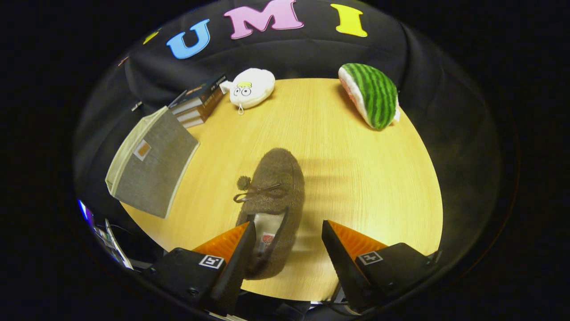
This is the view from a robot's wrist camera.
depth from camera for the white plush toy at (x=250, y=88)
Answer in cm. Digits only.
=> 38
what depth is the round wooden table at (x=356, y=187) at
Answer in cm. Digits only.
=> 24
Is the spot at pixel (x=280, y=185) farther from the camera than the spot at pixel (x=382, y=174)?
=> Nope.
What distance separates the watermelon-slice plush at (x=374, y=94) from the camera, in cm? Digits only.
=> 26
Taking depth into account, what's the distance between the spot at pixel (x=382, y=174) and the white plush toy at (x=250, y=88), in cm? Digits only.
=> 44
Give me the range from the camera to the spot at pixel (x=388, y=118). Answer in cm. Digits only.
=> 28
